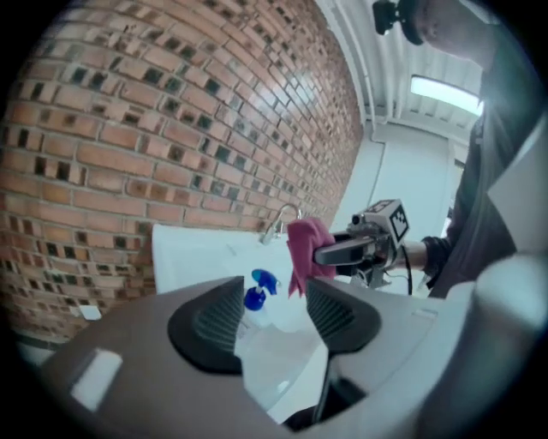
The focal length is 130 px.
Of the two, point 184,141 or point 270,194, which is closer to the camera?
point 184,141

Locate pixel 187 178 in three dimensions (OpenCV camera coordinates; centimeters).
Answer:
(-27.9, -11.9, 36.2)

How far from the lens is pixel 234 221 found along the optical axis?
56.5 centimetres

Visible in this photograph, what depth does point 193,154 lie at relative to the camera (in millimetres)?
345

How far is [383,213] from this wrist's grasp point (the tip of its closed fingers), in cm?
19.1

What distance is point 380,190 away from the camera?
142.8 centimetres

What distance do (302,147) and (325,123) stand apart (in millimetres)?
339

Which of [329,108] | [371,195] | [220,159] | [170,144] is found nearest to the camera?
[170,144]

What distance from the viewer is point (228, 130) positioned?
389mm

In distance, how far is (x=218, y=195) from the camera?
46.4 cm

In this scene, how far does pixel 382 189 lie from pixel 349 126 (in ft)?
3.022

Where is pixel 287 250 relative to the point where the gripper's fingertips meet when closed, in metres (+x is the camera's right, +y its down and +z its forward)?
(0.067, 0.157, 0.649)

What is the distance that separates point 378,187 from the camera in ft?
4.741

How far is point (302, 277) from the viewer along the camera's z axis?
7.04 inches

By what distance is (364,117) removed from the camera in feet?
4.706

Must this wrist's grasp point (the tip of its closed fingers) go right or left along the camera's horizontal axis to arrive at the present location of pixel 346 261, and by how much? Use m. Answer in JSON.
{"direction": "right", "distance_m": 0.098}

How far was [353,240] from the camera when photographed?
188 mm

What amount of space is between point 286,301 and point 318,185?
0.904m

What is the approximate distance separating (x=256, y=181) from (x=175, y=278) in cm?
47.0

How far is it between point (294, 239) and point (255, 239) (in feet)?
1.637

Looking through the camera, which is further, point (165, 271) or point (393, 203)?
point (165, 271)

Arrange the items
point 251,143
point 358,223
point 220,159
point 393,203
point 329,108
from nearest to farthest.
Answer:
point 393,203
point 358,223
point 220,159
point 251,143
point 329,108

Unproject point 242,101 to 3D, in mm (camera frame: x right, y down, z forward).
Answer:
(-116, -415, 371)

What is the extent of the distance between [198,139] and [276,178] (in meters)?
0.411

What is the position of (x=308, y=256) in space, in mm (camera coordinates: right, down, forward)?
(49, 59, 179)

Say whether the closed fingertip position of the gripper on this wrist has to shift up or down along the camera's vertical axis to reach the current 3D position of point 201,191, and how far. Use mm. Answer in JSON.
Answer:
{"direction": "up", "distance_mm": 138}

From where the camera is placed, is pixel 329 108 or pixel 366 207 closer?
pixel 329 108
